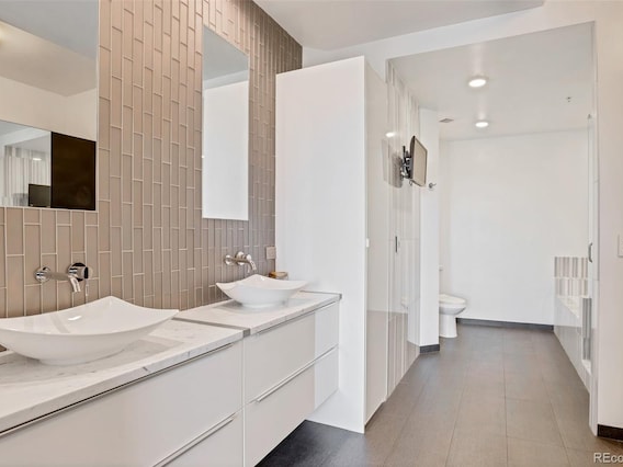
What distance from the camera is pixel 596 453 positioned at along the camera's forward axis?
2.17 meters

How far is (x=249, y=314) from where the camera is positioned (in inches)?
73.9

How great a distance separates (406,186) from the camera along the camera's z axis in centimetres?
342

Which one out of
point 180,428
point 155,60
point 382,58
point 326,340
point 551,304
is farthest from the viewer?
point 551,304

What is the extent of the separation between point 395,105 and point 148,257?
2.23 meters

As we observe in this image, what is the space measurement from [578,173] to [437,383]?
3429 mm

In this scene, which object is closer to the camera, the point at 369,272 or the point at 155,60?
the point at 155,60

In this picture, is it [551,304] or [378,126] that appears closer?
[378,126]

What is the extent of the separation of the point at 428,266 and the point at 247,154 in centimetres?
247

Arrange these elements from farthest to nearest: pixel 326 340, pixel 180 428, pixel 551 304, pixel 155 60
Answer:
pixel 551 304, pixel 326 340, pixel 155 60, pixel 180 428

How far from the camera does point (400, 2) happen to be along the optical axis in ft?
8.00

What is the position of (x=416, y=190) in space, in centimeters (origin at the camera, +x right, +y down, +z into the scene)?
(107, -44, 393)

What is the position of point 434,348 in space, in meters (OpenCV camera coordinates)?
(1.29, 1.20, 4.02)

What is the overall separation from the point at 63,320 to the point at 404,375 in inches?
108

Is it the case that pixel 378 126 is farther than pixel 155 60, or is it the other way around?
pixel 378 126

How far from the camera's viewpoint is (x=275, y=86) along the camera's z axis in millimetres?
2693

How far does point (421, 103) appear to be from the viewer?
3968 millimetres

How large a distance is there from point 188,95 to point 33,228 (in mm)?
994

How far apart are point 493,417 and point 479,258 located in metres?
3.05

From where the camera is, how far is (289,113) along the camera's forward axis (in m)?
2.62

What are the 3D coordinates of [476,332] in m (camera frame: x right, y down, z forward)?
(2.08, 1.25, 4.84)

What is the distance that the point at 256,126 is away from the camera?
249 centimetres

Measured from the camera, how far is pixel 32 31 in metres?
1.39
